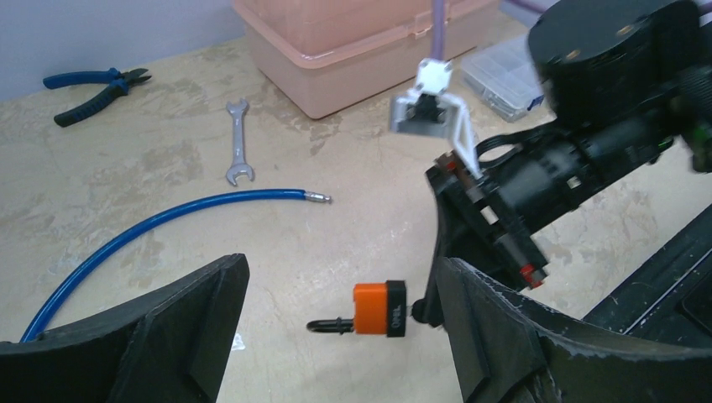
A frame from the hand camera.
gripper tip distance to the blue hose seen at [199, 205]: 14 inches.
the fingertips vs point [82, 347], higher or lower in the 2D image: Higher.
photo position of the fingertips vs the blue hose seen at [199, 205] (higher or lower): Lower.
